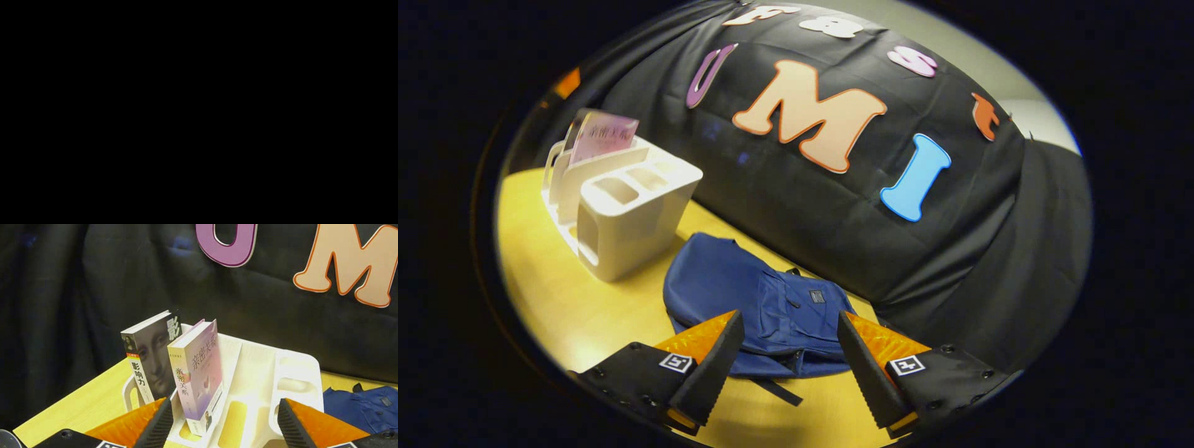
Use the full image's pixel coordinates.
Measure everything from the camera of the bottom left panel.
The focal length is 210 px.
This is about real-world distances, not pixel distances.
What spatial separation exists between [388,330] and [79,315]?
110.0 centimetres

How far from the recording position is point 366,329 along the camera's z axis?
48.3 centimetres

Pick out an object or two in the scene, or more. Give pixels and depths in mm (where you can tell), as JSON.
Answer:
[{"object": "pink cover", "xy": [200, 373], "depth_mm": 354}, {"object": "bookshelf", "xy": [265, 389]}]

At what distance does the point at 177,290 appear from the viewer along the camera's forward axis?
67.2cm

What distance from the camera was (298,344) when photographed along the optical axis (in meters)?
0.616

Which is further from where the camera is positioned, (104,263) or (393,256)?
(104,263)

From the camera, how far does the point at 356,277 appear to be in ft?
1.348

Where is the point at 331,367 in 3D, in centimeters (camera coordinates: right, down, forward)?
(46.4, 14.3, 60.6)

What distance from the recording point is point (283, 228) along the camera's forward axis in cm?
42.3

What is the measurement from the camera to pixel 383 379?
539 mm

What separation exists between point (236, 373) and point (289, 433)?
1.289 ft

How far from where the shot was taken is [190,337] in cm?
33.1

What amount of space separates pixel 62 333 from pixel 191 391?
598 millimetres

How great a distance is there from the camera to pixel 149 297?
702 mm

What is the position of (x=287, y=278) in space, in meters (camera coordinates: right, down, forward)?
(0.245, -0.182, 0.503)

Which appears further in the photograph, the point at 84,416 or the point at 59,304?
the point at 59,304

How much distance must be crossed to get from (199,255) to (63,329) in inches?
22.71
